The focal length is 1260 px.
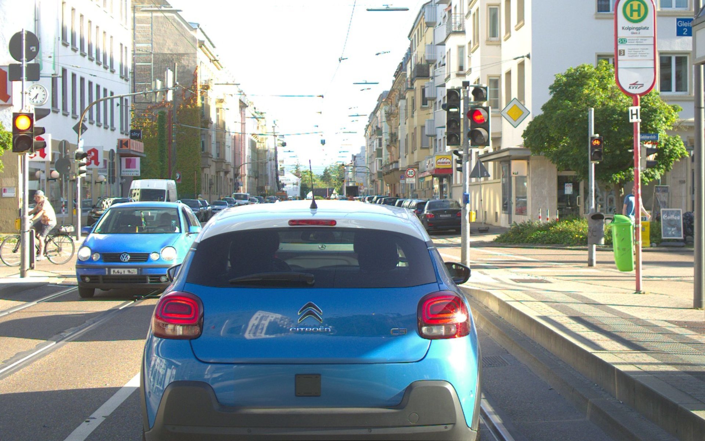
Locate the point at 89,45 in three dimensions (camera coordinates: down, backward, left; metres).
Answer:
(-8.14, -60.54, 12.57)

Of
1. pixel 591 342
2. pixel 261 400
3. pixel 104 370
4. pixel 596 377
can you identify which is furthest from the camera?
pixel 104 370

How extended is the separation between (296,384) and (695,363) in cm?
429

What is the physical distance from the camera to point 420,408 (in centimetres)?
584

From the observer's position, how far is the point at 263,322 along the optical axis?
19.3 ft

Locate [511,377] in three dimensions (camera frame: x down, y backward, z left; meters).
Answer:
(1.37, -10.69, -1.37)

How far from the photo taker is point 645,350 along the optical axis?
990 cm

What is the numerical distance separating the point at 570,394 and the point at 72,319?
26.4 feet

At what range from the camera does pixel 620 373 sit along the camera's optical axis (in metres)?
8.70

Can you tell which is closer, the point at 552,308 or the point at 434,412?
the point at 434,412

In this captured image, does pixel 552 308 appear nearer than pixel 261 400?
No

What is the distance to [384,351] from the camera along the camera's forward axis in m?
5.88

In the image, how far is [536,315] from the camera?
12657 mm

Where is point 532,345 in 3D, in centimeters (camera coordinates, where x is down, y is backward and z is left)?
(121, -1191, -173)

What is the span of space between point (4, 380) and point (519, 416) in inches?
180

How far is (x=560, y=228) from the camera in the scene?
135 feet

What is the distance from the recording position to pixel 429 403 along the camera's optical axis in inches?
230

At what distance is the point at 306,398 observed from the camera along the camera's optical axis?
19.1 ft

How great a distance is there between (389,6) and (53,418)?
1651 inches

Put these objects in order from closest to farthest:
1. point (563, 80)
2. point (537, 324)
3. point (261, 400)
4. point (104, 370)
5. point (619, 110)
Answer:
1. point (261, 400)
2. point (104, 370)
3. point (537, 324)
4. point (619, 110)
5. point (563, 80)

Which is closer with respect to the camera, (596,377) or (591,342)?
(596,377)

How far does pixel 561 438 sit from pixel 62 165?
1907 inches

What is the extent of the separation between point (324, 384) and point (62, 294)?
1491 centimetres
